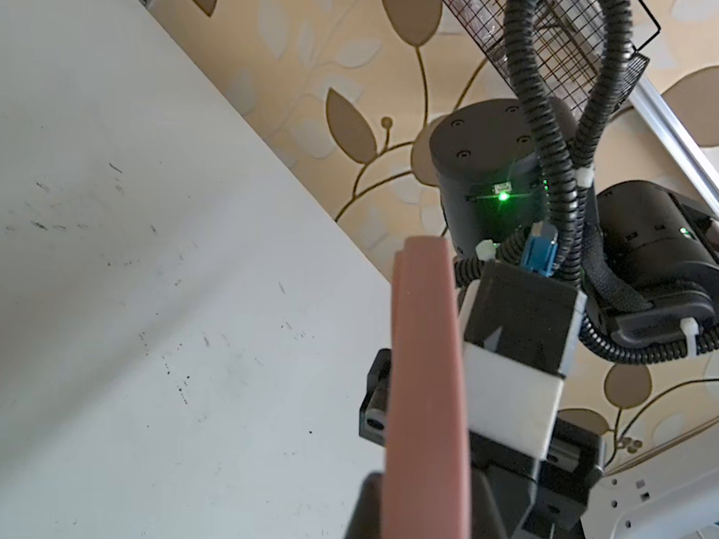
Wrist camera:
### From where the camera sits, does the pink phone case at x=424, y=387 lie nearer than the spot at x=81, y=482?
Yes.

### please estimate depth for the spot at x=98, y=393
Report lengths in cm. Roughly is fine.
40 centimeters.

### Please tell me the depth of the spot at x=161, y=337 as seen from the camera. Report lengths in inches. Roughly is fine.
18 inches.

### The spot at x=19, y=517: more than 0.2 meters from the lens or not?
Yes.

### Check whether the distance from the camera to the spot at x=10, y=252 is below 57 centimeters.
Yes.

